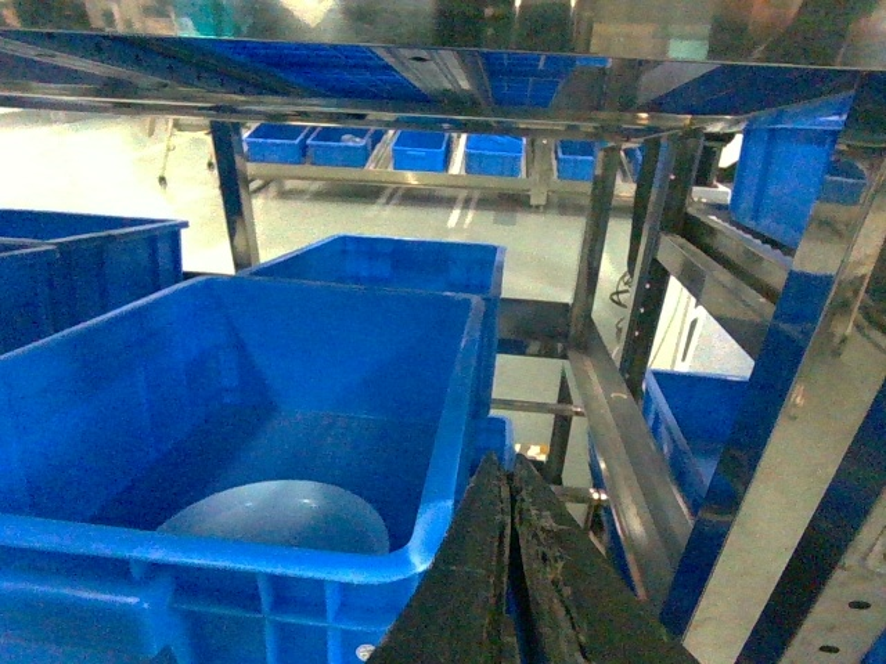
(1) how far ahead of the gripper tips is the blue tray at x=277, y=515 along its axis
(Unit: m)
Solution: ~0.26 m
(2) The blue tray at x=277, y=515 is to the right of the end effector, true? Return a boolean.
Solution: false
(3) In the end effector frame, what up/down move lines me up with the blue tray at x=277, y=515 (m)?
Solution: down by 0.30 m
